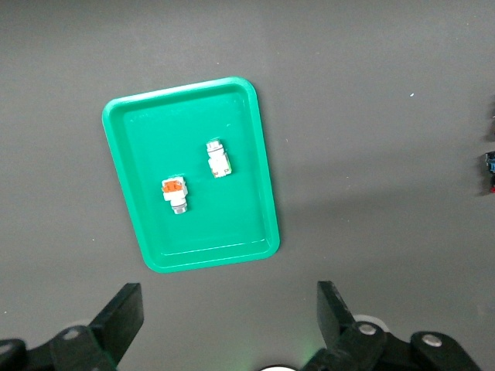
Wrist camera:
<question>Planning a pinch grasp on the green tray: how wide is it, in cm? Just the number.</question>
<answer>26.0</answer>
